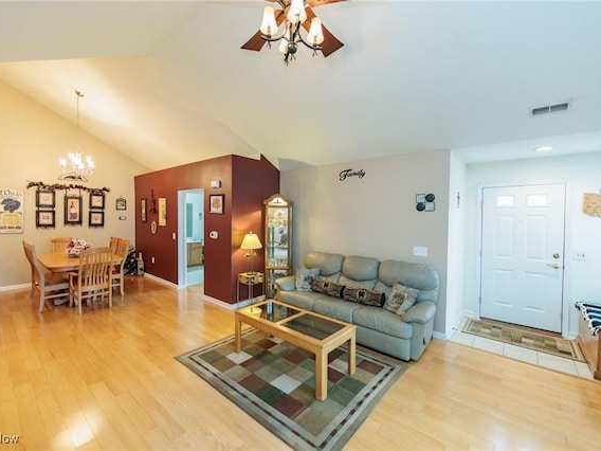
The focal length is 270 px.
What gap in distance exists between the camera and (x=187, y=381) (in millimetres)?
2525

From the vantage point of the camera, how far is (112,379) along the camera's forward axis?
2527 mm

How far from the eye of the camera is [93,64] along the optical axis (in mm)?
3872

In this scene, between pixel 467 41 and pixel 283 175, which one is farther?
pixel 283 175

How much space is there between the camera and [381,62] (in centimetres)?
255

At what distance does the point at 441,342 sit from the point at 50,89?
7514 millimetres

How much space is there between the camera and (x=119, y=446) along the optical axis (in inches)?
71.3

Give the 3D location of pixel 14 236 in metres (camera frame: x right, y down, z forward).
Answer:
(-5.72, 0.22, 5.43)

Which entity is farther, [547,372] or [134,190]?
[134,190]

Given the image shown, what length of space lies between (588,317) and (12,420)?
5419 mm

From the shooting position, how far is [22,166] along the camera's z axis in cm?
544

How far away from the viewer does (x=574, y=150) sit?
3.36 metres

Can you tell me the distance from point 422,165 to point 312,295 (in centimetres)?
224

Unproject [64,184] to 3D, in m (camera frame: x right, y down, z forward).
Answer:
(-5.14, -0.89, 5.91)

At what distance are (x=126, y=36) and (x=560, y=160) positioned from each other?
5.35 m

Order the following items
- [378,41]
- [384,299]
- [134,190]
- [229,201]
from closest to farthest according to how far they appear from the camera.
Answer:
[378,41]
[384,299]
[229,201]
[134,190]

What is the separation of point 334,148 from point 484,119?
1805 millimetres

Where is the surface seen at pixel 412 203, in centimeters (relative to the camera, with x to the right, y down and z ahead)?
(148, -29, 365)

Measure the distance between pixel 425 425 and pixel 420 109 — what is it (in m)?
2.89

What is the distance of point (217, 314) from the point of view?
4.19 metres

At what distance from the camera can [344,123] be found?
3426mm

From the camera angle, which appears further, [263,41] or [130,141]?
[130,141]

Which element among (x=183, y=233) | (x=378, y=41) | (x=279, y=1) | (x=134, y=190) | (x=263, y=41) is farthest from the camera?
(x=134, y=190)
